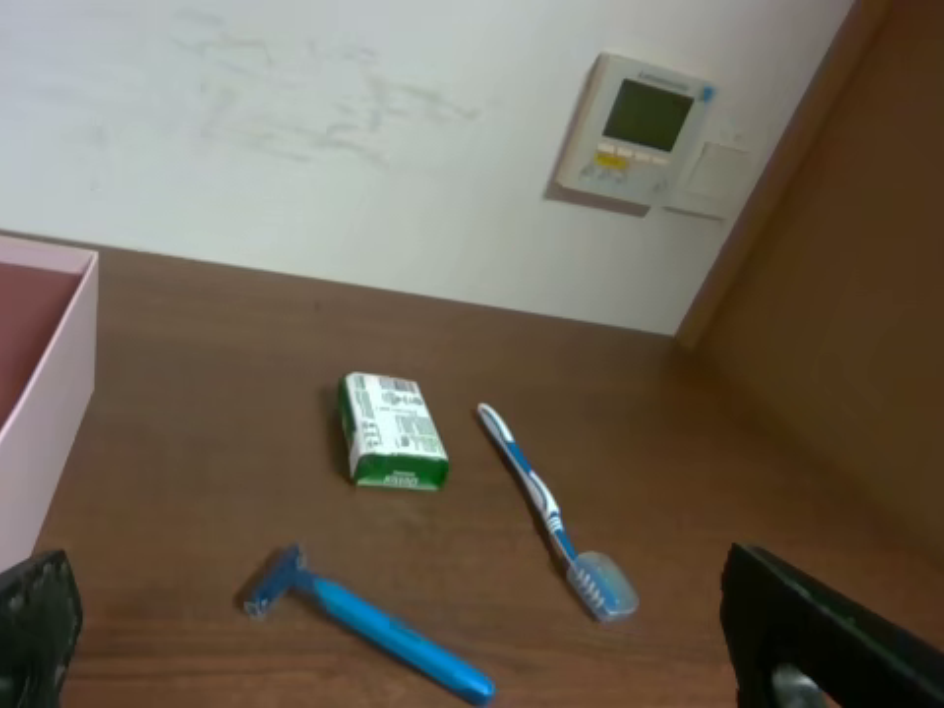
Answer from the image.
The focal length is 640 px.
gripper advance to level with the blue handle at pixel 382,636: 13.3 cm
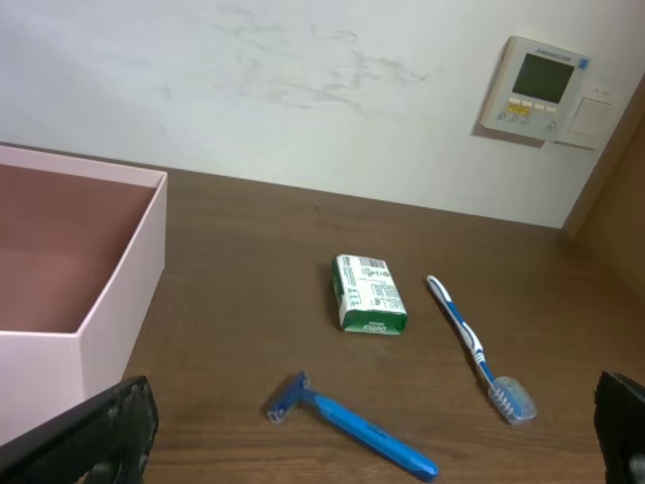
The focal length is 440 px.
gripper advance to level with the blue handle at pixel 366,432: 13.4 cm
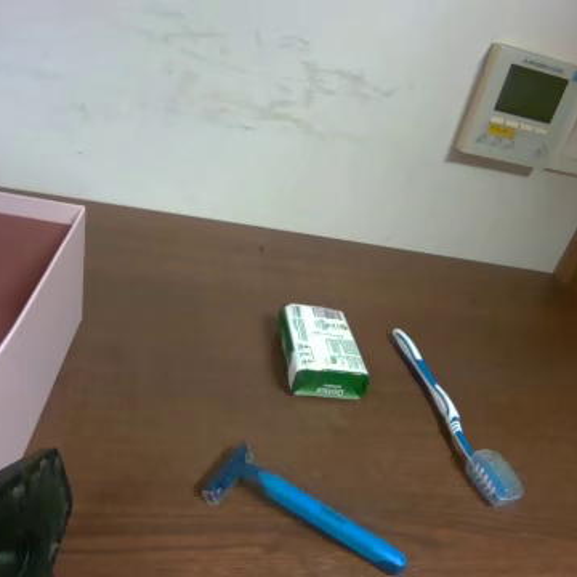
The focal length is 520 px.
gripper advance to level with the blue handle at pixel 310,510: 13.6 cm
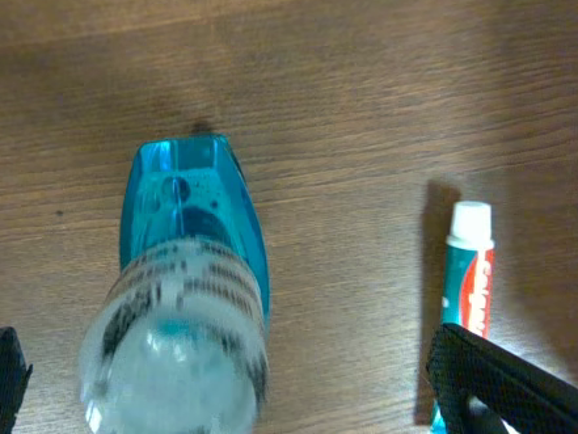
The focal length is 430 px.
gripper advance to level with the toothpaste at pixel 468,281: 11.5 cm
